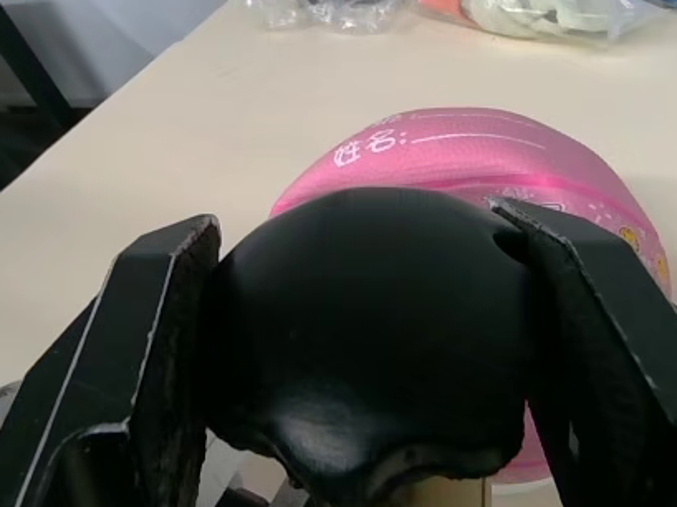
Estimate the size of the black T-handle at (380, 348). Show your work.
Real size ≈ 3.9 cm
Edge pixels: (203, 329), (534, 365)
Apparent size = √((534 - 203)² + (365 - 329)²) = 333 px
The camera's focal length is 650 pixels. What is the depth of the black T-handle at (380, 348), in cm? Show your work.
Depth = focal length × real size / apparent size = 650 × 3.9 / 333 = 7.6 cm
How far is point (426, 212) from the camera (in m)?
0.084
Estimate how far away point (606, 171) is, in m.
0.259
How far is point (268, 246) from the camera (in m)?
0.083
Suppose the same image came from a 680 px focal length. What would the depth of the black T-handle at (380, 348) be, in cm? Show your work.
Depth = focal length × real size / apparent size = 680 × 3.9 / 333 = 8.0 cm
